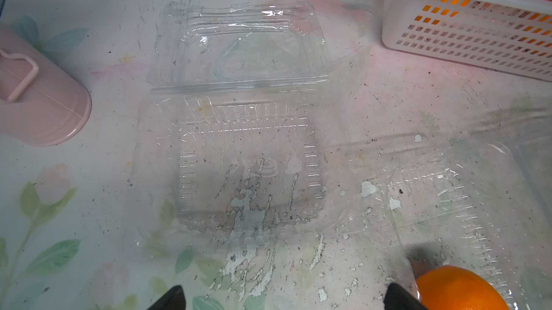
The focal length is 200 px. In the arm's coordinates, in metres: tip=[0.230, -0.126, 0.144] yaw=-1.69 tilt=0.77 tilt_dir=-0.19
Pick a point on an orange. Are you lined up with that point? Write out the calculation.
Orange: at (458, 295)
Spot straight below the gripper: (276, 257)
Offset right in the image ≈ 0.160 m
Offset up in the image ≈ -0.026 m
Image right, in the arm's axes = (cos(yaw), sin(yaw)) = (cos(-1.69), sin(-1.69)) = (-0.119, -0.993)
Image up, in the arm's axes = (-sin(yaw), cos(yaw)) = (0.993, -0.119)
Move = offset right * image right + offset up * image up = 0.160 * (-0.119, -0.993) + (-0.026) * (0.993, -0.119) = (-0.045, -0.156) m
Goal = tip + move = (0.230, -0.126) + (-0.045, -0.156) = (0.185, -0.282) m
Distance to move = sqrt((-0.045)^2 + (-0.156)^2) = 0.162 m
Lined up (within 0.02 m)? 0.162 >= 0.02, so no
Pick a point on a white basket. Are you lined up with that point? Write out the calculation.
White basket: at (503, 31)
Spot straight below the gripper: (276, 257)
Offset right in the image ≈ 0.266 m
Offset up in the image ≈ 0.241 m
Image right, in the arm's axes = (cos(yaw), sin(yaw)) = (cos(-1.69), sin(-1.69)) = (-0.119, -0.993)
Image up, in the arm's axes = (-sin(yaw), cos(yaw)) = (0.993, -0.119)
Move = offset right * image right + offset up * image up = 0.266 * (-0.119, -0.993) + 0.241 * (0.993, -0.119) = (0.208, -0.293) m
Goal = tip + move = (0.230, -0.126) + (0.208, -0.293) = (0.438, -0.419) m
Distance to move = sqrt(0.208^2 + (-0.293)^2) = 0.359 m
Lined up (within 0.02 m)? 0.359 >= 0.02, so no
